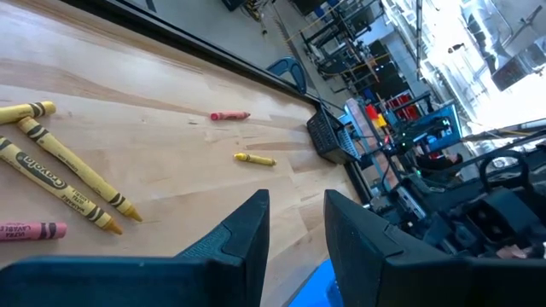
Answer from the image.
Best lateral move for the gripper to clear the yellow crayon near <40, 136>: right.
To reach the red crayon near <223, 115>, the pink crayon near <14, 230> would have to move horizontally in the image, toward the right.
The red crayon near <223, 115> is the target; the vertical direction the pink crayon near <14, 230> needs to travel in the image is up.
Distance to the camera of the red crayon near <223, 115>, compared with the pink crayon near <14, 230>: farther.
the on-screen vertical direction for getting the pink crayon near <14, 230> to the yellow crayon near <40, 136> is up
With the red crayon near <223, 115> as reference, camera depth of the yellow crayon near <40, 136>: closer.
